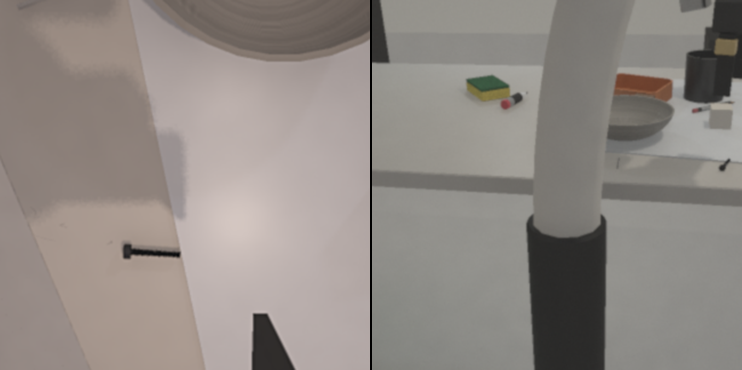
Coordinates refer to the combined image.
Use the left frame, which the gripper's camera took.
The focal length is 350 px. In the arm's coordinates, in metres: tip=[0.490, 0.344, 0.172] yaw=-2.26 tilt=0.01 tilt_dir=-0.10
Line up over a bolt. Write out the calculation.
Bolt: at (150, 253)
Where the gripper would land: (145, 242)
Gap right in the image ≈ 0.003 m
Gap up in the image ≈ -0.005 m
Image right, in the arm's axes = (cos(yaw), sin(yaw)) = (cos(-2.26), sin(-2.26)) = (-0.636, -0.772)
Image up, in the arm's axes = (-sin(yaw), cos(yaw)) = (0.772, -0.636)
Move = gap right × image right + gap up × image up = 0.003 × (-0.636, -0.772) + (-0.005) × (0.772, -0.636) = (-0.006, 0.001) m
Target = tip + move = (0.490, 0.344) + (-0.006, 0.001) = (0.484, 0.345) m
Length of the move = √((-0.006)² + 0.001²) = 0.006 m
Lined up before the move (within 0.02 m)? 0.006 < 0.02, so yes
